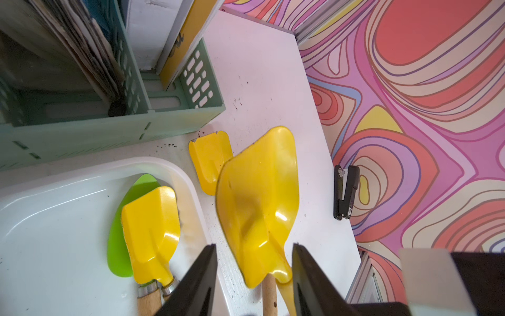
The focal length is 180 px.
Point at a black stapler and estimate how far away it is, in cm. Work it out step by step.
Pixel: (345, 191)
Edge pixels: (346, 219), (347, 168)
Span in pixels = √((347 − 346)² + (219 − 168)²) = 51 px
Real span ≈ 14.1 cm
Depth = focal length × real span / span in pixels = 180 × 14.1 / 51 = 49.8 cm
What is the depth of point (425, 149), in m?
0.445
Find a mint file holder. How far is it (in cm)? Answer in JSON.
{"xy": [109, 131], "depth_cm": 15.4}
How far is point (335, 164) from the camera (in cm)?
62.2
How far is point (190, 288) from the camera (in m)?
0.065
